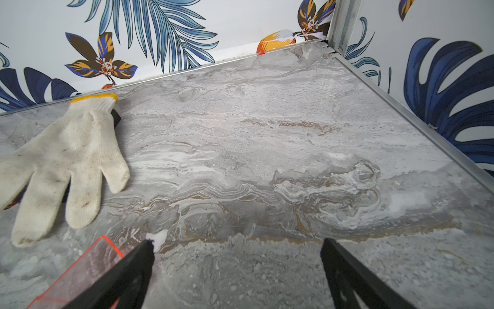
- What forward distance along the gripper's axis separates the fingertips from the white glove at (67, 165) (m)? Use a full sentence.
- Along the gripper's pointing direction, the white glove at (67, 165) lies ahead of the fingertips by 0.115 m.
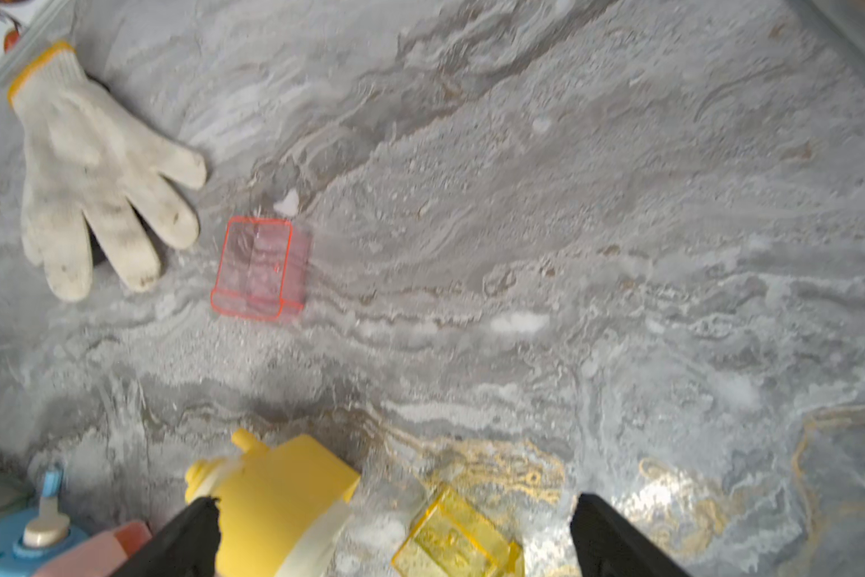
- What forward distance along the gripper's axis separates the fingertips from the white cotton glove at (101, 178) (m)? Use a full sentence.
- Along the gripper's pointing direction, the white cotton glove at (101, 178) lies ahead of the fingertips by 0.245 m.
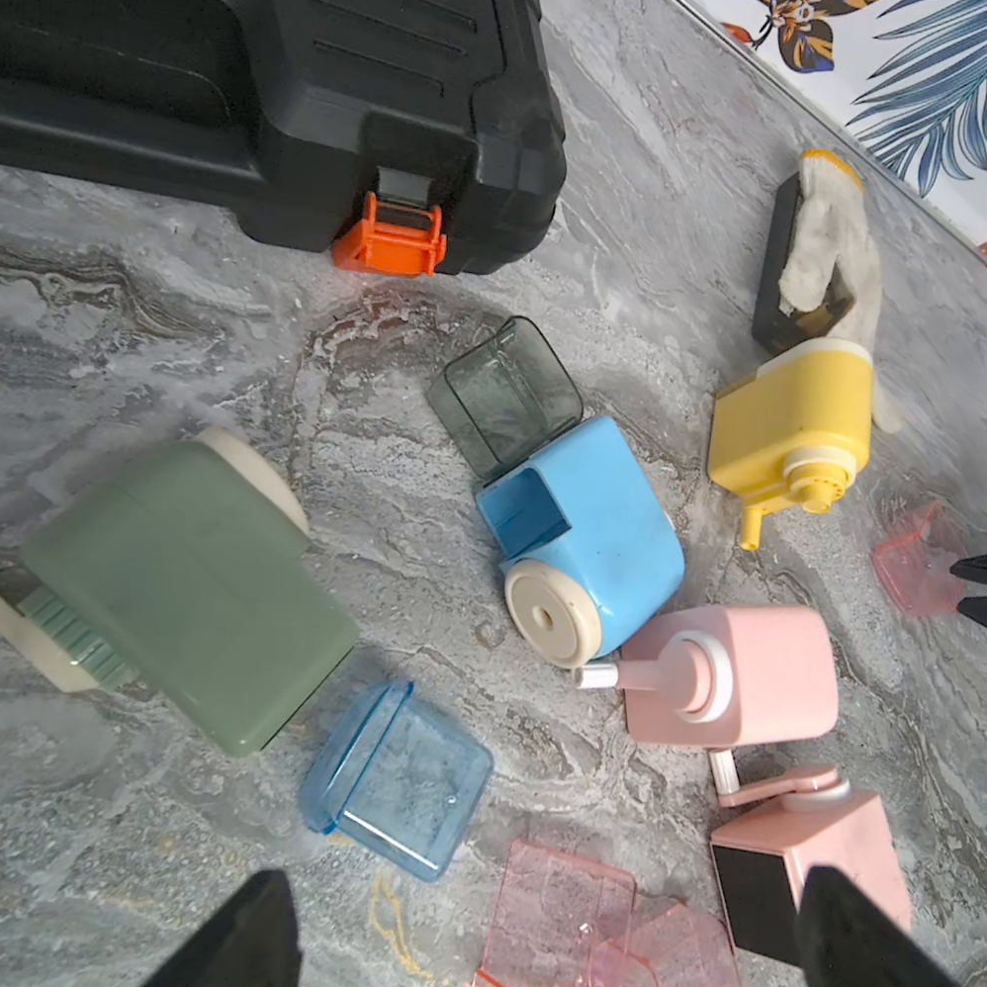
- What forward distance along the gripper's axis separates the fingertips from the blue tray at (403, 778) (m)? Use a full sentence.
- Along the gripper's pointing direction, the blue tray at (403, 778) lies ahead of the fingertips by 0.110 m.
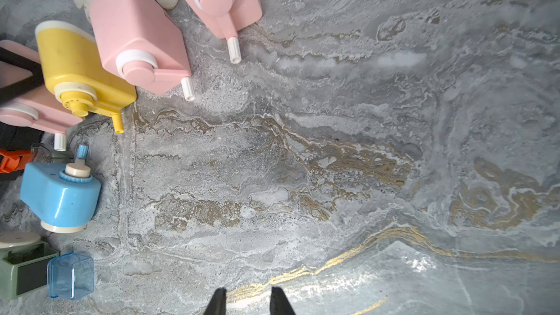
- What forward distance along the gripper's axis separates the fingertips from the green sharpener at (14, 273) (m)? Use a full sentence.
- Along the gripper's pointing direction, the green sharpener at (14, 273) lies ahead of the fingertips by 0.141 m.
